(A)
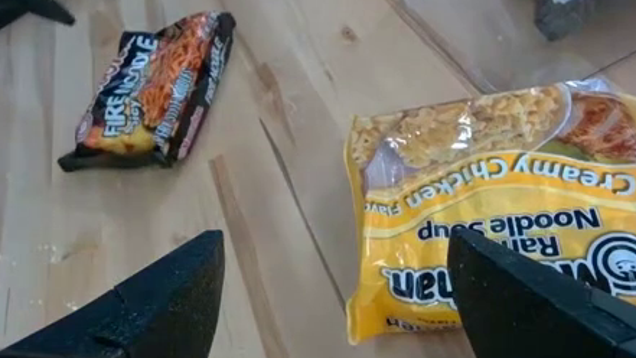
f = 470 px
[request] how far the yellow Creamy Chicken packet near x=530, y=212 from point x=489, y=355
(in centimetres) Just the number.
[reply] 11.5
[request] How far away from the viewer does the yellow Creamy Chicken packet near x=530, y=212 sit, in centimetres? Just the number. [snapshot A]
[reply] 19.1
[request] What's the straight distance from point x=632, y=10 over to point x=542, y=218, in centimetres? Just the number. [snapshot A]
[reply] 15.1
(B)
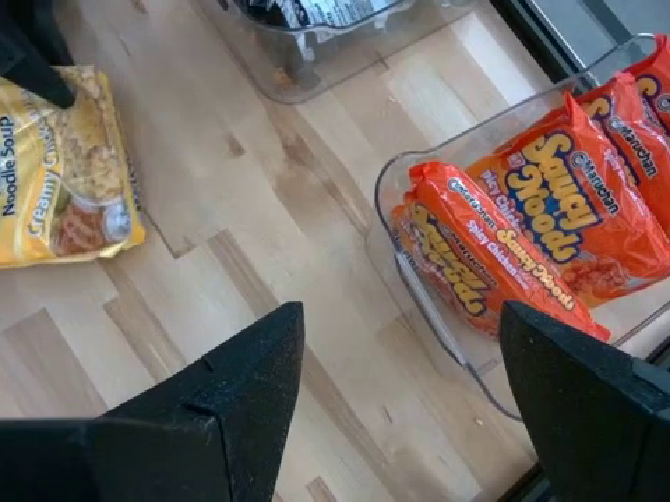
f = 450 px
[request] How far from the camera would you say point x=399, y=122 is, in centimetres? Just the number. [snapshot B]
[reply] 37.6
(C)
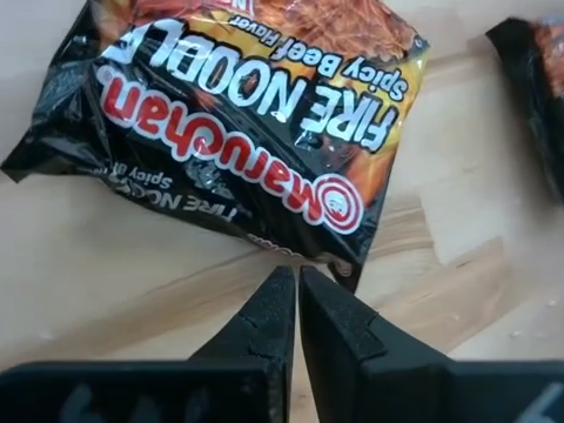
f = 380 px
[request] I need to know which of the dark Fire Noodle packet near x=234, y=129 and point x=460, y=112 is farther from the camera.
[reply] point x=460, y=112
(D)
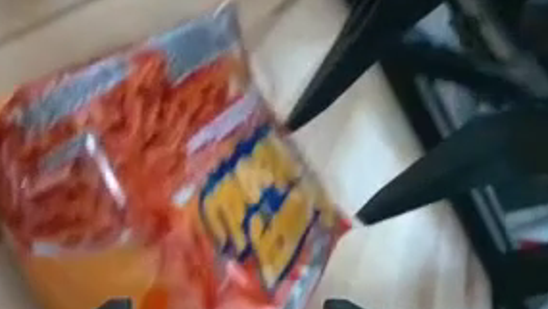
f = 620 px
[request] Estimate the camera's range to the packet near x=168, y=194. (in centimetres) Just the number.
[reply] 15.9
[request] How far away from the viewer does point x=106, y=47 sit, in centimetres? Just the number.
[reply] 22.0
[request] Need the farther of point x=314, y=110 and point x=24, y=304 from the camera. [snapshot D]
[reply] point x=314, y=110
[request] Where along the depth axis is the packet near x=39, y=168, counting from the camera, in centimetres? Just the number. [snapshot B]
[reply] 31.2
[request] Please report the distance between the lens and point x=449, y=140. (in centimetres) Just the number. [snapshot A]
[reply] 21.9
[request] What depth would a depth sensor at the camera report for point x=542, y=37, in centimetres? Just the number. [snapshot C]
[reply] 20.1
